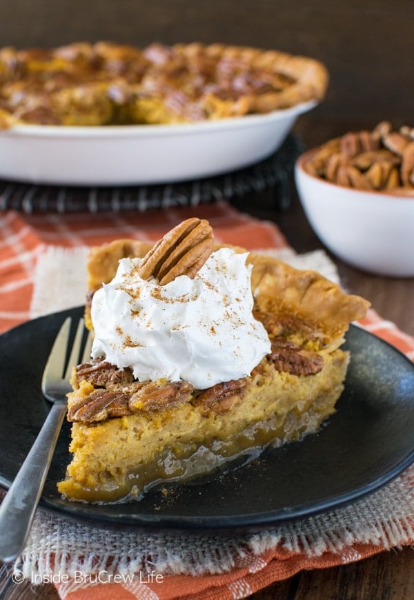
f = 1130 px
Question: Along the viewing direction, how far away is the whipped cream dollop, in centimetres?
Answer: Maybe 36.5 centimeters.

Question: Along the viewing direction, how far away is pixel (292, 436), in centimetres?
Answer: Maybe 38.9 centimeters.

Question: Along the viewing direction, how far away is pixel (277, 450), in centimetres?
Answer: Maybe 38.0 centimeters.

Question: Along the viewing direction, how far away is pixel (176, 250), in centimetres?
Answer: Maybe 37.6 centimeters.

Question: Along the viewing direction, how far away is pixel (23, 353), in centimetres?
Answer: Maybe 41.6 centimeters.

